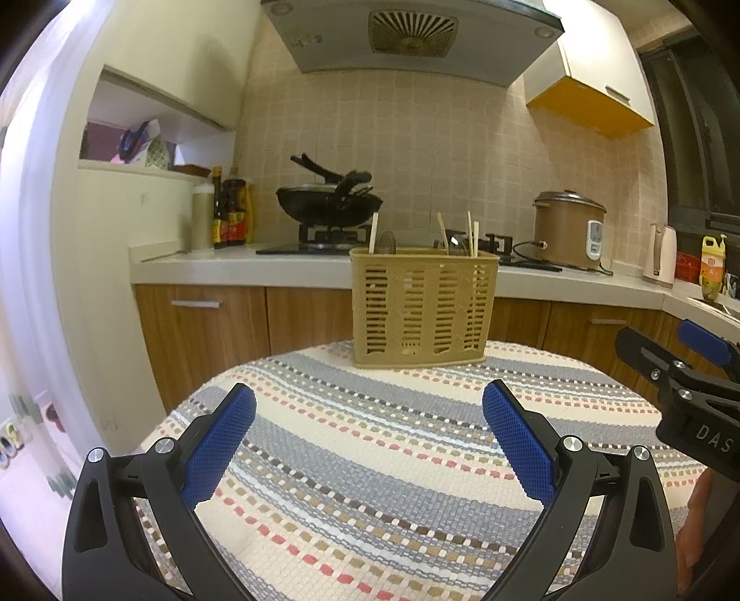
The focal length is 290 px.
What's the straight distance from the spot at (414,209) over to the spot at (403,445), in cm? ~95.3 centimetres
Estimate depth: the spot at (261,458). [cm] ~20.5 centimetres
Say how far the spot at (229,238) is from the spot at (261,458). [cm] ~84.6 centimetres
